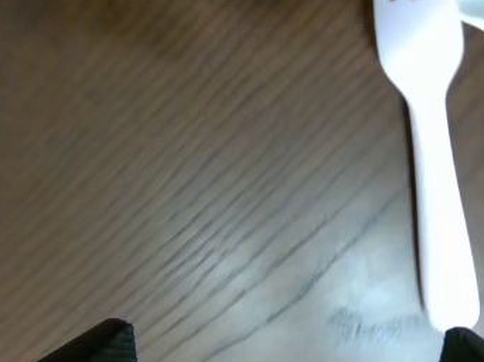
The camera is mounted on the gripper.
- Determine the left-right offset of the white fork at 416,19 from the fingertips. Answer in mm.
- Right 43 mm.
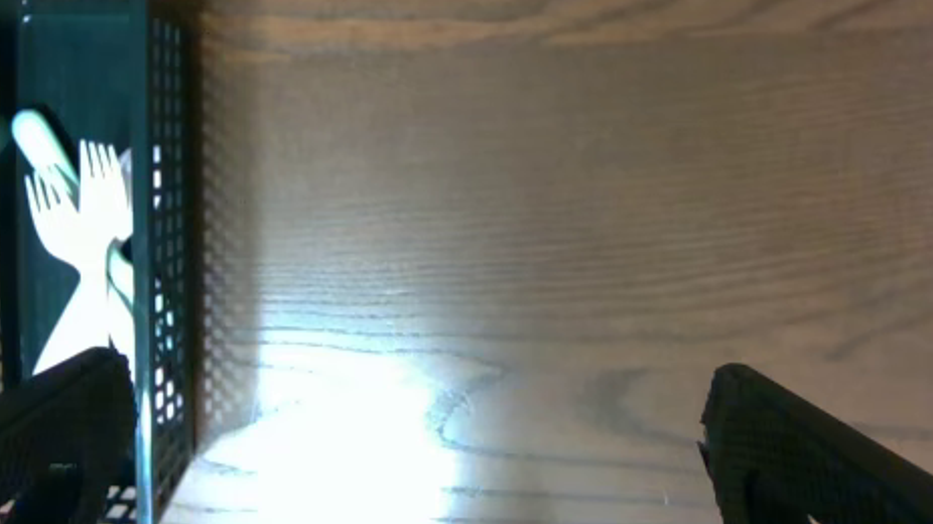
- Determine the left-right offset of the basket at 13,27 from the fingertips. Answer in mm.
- Left 226 mm.
